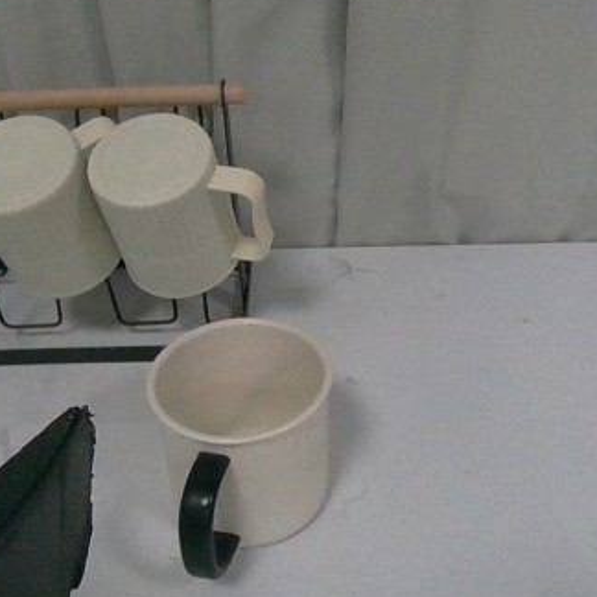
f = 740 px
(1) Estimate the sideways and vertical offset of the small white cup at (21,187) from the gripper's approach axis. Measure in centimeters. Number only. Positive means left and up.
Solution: [16.9, -10.9]
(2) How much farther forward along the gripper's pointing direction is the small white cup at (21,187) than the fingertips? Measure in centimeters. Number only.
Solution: 30.0
